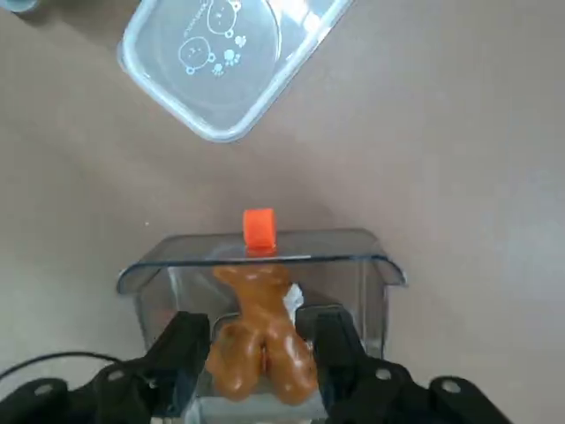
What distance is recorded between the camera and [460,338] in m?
0.33

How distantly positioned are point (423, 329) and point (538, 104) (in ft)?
0.70

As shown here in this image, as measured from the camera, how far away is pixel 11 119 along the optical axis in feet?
0.91

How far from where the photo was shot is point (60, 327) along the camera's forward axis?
34.0cm

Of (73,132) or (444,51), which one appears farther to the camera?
(73,132)

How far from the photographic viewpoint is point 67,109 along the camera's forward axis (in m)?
0.27

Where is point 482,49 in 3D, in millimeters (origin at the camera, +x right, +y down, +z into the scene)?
(144, -121, 248)

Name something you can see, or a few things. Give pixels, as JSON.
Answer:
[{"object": "clear drawer", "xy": [268, 259]}, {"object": "small red handle", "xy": [258, 228]}]

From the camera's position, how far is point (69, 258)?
0.32m

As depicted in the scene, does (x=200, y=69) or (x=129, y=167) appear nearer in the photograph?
(x=200, y=69)

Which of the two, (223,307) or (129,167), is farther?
(223,307)

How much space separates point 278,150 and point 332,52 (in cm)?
8.3

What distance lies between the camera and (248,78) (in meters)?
0.26

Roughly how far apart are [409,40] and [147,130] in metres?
0.21

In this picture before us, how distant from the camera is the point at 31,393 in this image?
0.09m

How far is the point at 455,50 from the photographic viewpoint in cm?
24.9

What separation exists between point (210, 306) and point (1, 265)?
201mm

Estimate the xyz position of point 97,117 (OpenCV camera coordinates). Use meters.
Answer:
(-0.152, -0.080, 0.274)
